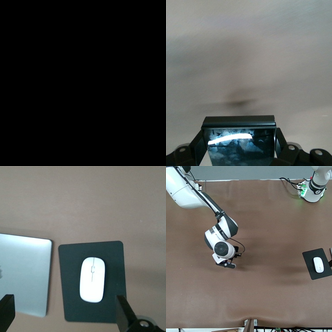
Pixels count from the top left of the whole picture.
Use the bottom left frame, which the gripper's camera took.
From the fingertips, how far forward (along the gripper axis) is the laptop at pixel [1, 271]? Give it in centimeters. Measured along the approach axis, the fingertips are short of the laptop at pixel [1, 271] by 30.4 cm.
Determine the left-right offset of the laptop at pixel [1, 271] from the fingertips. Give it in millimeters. The off-center distance of the laptop at pixel [1, 271] from the gripper centerline is 194 mm left.
